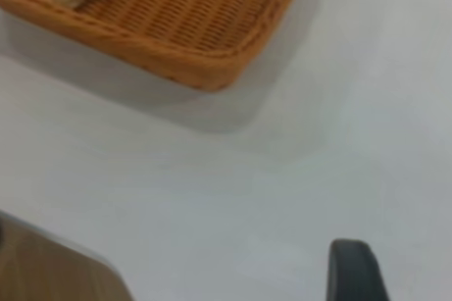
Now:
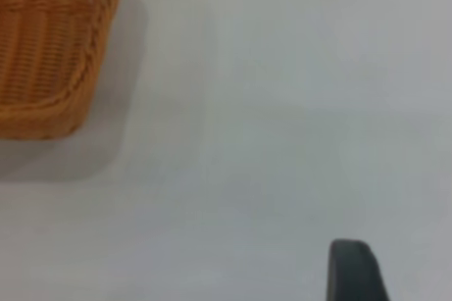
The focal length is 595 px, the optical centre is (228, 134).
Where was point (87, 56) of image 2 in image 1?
[263, 24]
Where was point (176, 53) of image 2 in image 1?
[337, 49]
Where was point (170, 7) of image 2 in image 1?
[344, 5]
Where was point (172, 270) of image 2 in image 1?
[270, 243]
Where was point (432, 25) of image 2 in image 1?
out of view
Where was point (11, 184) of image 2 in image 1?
[154, 118]
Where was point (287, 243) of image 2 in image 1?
[387, 261]
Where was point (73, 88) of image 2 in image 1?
[241, 48]
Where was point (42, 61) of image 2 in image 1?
[215, 19]
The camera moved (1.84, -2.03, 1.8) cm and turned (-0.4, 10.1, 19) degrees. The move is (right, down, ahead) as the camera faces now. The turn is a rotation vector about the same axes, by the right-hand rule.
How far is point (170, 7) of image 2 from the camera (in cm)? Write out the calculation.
Same point in image 1: (344, 5)
Lens distortion: small
Without the rotation = (344, 5) rotated by (0.4, -10.1, -19) degrees = (191, -11)
Parallax in x = 191 - 170 = 21 px
Pixels from centre = 191 - 228 = -37 px
Depth = (focal length * move right - pixels from centre * move ahead) / parallax = (595 * 1.84 - (-37) * 1.8) / 21 = (1094.8 - (-66.6)) / 21 = 1161.4 / 21 = 55.3 cm
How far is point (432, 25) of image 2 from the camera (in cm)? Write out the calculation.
Same point in image 1: out of view, so can't triangulate
Depth by eye: about 54.6 cm
